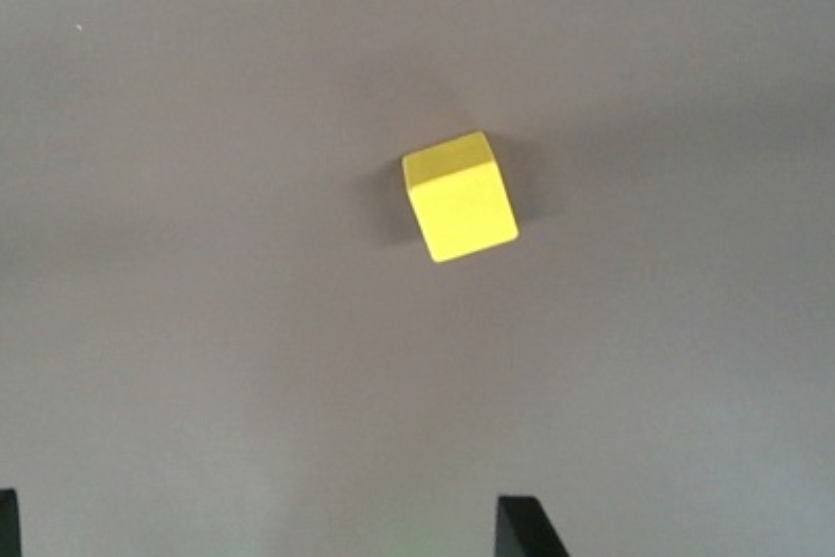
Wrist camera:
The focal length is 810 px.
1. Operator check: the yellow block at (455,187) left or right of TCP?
right
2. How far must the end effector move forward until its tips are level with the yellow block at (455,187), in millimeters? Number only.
278
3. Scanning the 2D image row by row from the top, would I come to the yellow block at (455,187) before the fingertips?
yes
